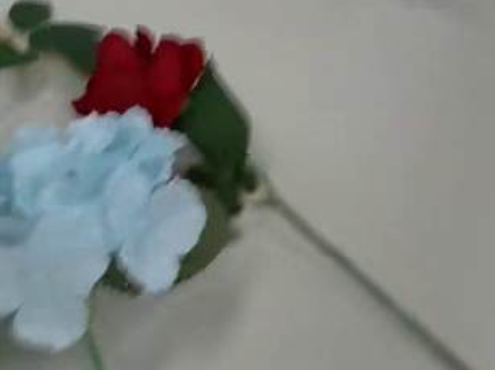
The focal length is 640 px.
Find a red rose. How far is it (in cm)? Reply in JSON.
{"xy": [164, 79], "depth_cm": 38.7}
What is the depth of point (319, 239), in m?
0.425
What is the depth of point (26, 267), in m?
0.281
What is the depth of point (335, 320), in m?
0.396
